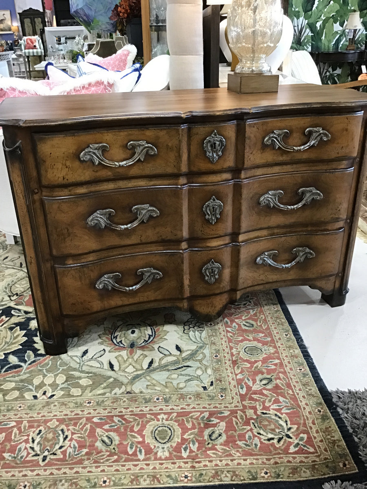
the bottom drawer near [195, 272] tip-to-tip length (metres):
1.05
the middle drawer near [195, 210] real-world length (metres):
1.07
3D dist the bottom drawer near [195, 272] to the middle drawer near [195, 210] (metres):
0.24
